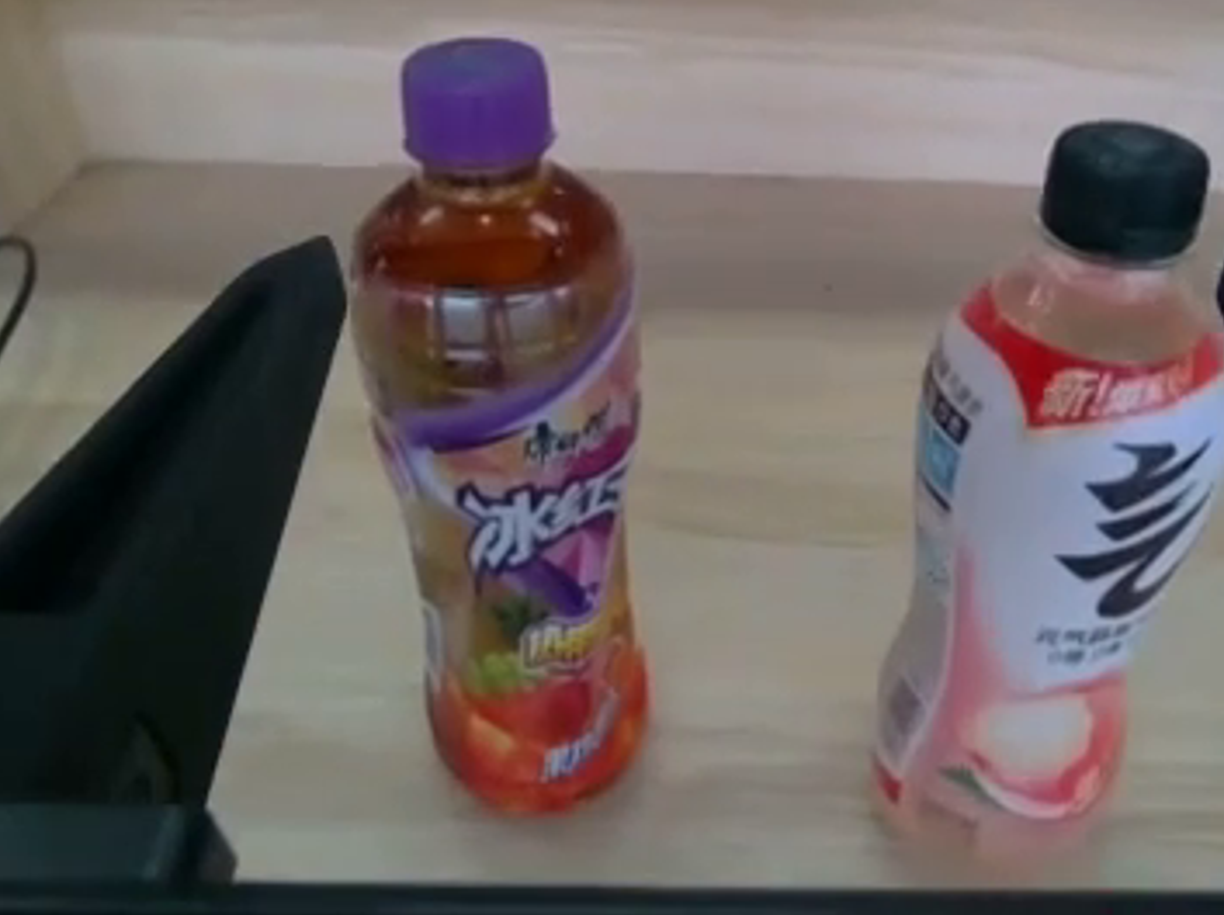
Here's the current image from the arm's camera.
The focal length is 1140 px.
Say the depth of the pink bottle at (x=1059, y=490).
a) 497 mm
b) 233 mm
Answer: b
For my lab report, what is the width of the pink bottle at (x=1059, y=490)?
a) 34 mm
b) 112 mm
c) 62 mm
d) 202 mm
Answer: c
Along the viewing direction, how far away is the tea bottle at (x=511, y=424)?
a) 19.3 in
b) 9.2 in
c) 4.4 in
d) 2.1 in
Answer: b
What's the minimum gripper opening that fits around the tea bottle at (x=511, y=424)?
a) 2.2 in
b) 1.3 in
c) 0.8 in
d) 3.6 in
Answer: a
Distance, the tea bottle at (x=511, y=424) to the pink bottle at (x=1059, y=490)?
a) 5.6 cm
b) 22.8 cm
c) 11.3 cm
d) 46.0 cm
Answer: c
